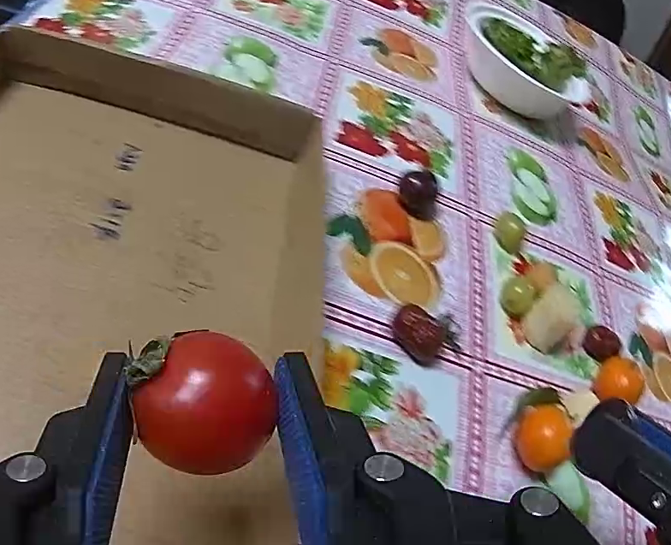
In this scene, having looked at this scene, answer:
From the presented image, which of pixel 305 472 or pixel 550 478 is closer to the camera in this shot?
pixel 305 472

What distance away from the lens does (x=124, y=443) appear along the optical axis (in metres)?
0.10

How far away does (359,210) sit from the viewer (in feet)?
1.05

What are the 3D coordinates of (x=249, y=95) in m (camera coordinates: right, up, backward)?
(-0.047, 0.101, -0.288)

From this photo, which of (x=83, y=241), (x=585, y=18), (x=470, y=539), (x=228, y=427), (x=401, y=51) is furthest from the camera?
(x=585, y=18)

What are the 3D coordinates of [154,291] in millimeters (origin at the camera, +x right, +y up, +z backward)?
(-80, -9, -225)

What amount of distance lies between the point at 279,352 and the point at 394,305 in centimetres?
8.3

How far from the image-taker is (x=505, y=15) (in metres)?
0.50

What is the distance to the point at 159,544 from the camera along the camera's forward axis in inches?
6.46

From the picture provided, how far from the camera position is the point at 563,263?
0.37 meters

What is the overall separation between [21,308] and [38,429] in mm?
56

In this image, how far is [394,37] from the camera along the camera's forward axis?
1.584 feet

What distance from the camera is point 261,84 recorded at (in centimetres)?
36.2

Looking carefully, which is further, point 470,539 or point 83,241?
point 83,241

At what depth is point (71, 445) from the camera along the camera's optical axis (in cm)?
8.2

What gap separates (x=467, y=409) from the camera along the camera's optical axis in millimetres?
264

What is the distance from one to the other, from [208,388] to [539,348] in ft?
0.84

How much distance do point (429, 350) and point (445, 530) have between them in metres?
0.19

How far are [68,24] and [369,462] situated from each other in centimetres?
38.4

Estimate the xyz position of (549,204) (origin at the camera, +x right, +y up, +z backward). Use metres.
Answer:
(0.179, 0.052, -0.408)

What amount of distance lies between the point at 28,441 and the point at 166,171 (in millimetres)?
163

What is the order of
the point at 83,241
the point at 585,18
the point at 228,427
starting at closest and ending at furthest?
the point at 228,427 < the point at 83,241 < the point at 585,18
